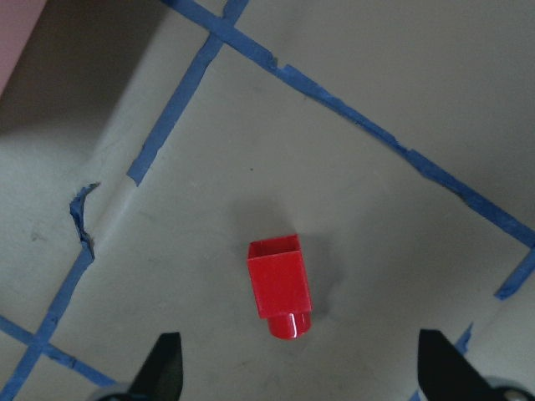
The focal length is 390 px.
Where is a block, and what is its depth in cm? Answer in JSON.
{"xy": [279, 285], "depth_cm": 21.7}
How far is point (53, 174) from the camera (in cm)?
23.9
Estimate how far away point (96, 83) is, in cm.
22.7
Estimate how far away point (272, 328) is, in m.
0.230
